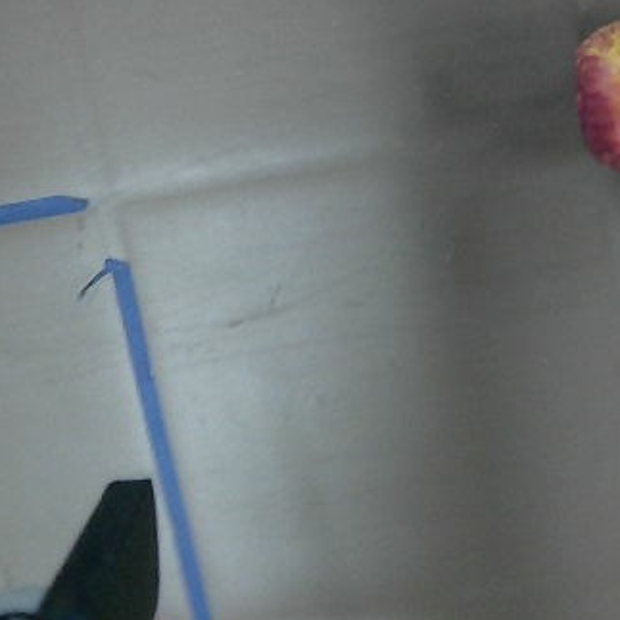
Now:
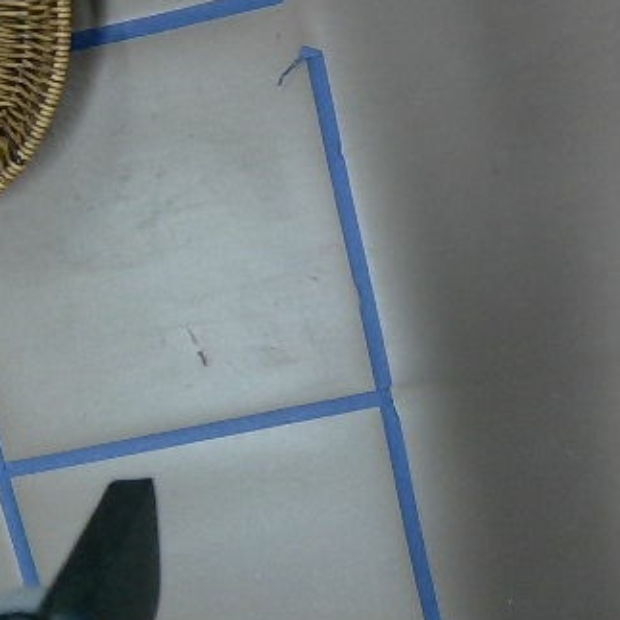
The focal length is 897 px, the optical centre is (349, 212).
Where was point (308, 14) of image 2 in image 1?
[112, 223]
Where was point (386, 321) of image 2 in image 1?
[202, 553]
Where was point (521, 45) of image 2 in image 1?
[350, 269]
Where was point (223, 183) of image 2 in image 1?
[23, 397]
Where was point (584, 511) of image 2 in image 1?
out of view
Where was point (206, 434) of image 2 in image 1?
out of view
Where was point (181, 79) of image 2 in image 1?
out of view
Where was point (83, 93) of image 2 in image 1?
out of view
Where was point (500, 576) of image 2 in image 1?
out of view
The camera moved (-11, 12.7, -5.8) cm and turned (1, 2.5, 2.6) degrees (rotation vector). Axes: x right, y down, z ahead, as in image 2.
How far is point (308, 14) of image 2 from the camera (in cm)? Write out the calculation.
Match in image 1: (112, 223)
Lens distortion: small
Without the rotation = (112, 223) rotated by (-1, -2.5, -2.6) degrees = (71, 251)
Parallax in x = 71 - 308 = -237 px
Pixels from centre = 71 - 349 = -278 px
Depth = (focal length · move right - pixels from centre · move ahead) / parallax = (897 · (-11) - (-278) · (-5.8)) / (-237) = (-9867 - 1612.4) / (-237) = -11479.4 / (-237) = 48.4 cm
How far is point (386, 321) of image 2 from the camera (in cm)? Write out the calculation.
Match in image 1: (202, 553)
Lens distortion: small
Without the rotation = (202, 553) rotated by (-1, -2.5, -2.6) degrees = (177, 581)
Parallax in y = 581 - 321 = 260 px
Pixels from centre = 581 - 212 = 369 px
Depth = (focal length · move down - pixels from centre · move ahead) / parallax = (897 · 12.7 - 369 · (-5.8)) / 260 = (11391.9 - (-2140.2)) / 260 = 13532.1 / 260 = 52.0 cm
